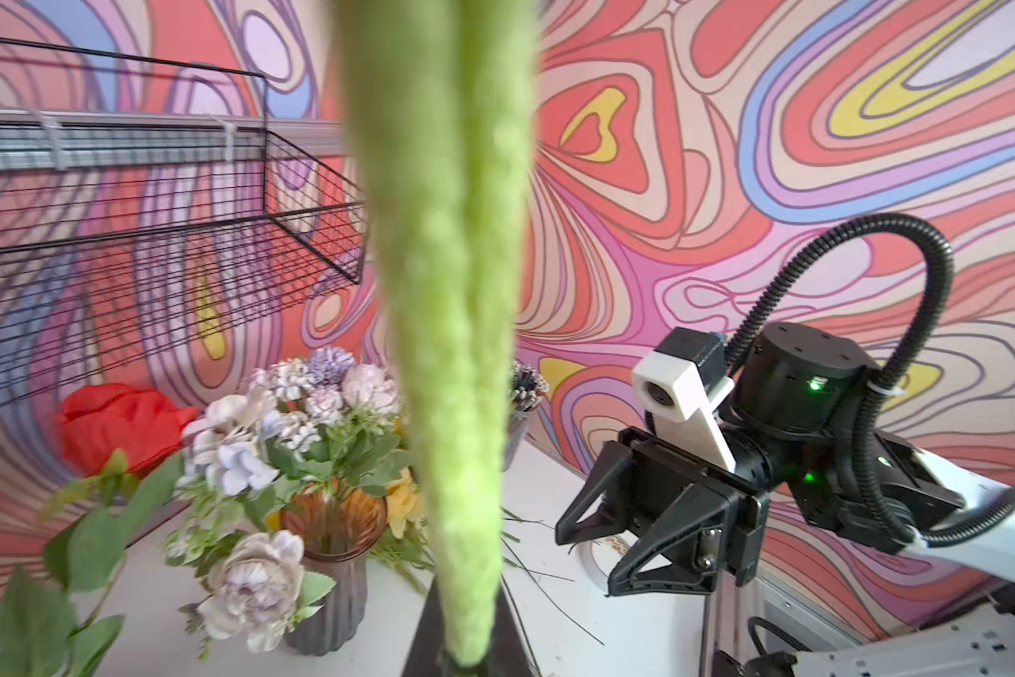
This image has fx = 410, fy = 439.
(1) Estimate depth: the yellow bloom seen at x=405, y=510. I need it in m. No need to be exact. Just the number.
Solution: 0.55
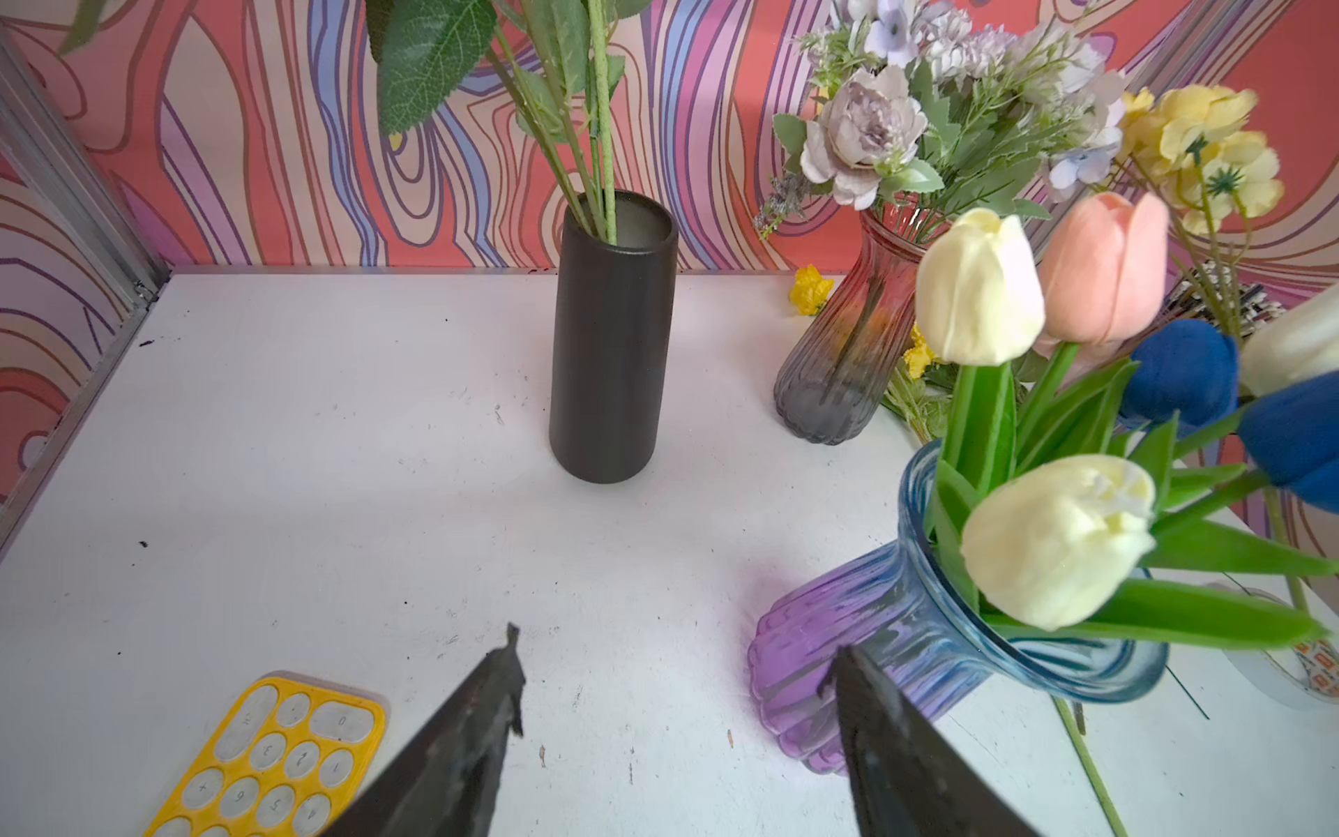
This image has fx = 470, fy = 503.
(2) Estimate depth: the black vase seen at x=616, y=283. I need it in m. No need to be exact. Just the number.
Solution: 0.28
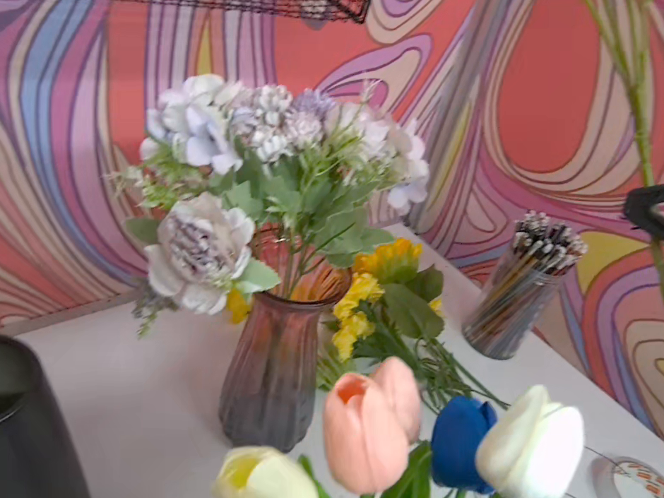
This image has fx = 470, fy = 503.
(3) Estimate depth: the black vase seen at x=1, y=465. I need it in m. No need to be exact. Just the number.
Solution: 0.27
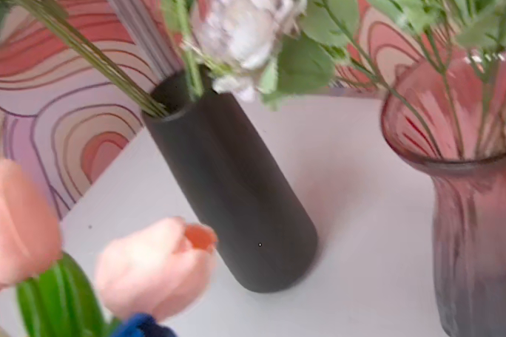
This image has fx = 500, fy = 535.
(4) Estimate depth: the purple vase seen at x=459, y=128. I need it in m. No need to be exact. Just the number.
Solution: 0.30
